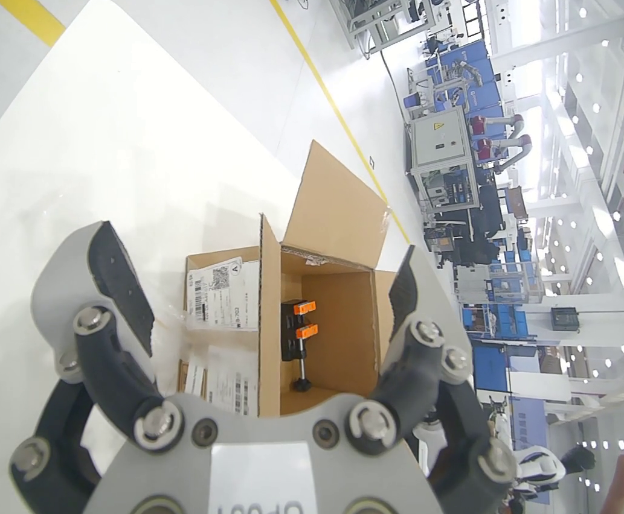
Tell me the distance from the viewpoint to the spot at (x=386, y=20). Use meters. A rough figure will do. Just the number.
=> 3.3
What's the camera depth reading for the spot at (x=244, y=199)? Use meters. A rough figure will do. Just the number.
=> 0.5
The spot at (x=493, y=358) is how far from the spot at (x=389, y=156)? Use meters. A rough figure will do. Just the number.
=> 5.0
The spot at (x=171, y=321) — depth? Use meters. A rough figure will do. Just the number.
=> 0.4
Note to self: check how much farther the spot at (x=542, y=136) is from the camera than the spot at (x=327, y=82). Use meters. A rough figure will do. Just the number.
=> 3.5
